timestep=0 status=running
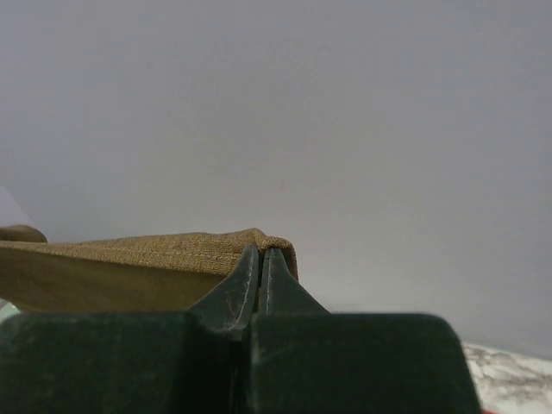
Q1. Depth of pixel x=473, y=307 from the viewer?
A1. 0.550 m

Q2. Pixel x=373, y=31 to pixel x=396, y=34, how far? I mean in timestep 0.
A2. 0.021 m

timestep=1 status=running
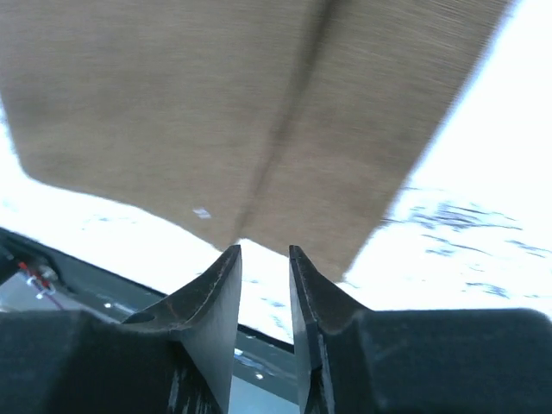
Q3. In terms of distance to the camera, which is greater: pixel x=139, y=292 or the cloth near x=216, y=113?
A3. pixel x=139, y=292

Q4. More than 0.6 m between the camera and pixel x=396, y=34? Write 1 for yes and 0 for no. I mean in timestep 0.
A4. 0

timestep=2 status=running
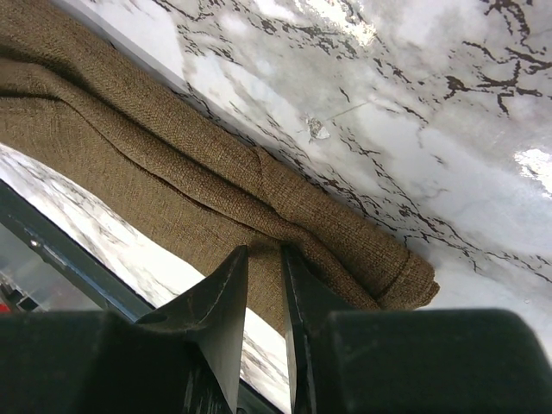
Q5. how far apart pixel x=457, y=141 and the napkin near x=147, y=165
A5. 0.117 m

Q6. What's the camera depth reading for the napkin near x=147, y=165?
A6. 0.144 m

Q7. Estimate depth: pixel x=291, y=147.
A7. 0.123 m

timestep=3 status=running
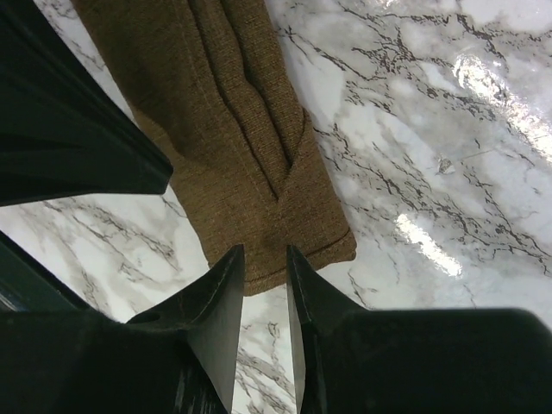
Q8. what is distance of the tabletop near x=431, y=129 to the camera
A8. 0.151 m

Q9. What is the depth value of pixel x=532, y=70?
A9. 0.131 m

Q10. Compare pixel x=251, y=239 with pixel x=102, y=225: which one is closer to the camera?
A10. pixel x=251, y=239

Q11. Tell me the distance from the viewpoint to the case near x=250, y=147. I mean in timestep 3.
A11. 0.158 m

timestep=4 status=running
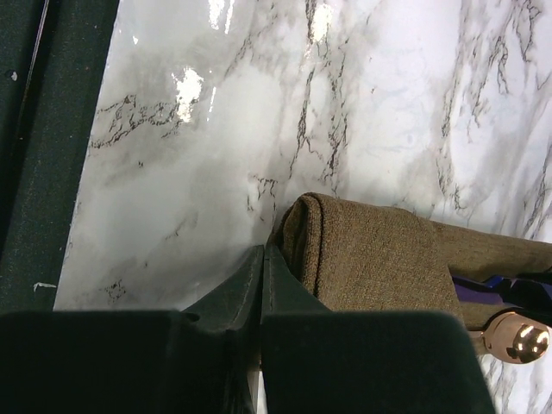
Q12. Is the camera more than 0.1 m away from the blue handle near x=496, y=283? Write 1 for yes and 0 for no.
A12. 1

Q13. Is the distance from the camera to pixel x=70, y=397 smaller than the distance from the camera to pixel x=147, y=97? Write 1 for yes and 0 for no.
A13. 1

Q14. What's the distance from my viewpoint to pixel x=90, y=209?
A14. 0.118 m

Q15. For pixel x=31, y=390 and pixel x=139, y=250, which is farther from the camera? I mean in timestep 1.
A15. pixel x=139, y=250

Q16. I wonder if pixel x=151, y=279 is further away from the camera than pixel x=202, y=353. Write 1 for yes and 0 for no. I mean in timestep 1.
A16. 1

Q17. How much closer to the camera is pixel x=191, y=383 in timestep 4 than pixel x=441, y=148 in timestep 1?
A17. 0.111 m

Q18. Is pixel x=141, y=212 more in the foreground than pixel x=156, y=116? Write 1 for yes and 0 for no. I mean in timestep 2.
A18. 0

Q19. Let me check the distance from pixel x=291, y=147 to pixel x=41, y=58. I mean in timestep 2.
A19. 0.118 m

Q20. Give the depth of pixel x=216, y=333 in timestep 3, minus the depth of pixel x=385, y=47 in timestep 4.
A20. -0.076 m

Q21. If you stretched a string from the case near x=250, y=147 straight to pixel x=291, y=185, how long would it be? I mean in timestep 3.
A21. 0.026 m

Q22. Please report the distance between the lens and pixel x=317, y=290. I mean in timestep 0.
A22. 0.647 m

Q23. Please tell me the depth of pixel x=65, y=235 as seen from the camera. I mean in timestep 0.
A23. 0.807 m

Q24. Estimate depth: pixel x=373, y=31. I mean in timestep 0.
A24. 0.319 m

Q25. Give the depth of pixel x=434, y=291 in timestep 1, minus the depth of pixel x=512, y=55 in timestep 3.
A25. 0.082 m

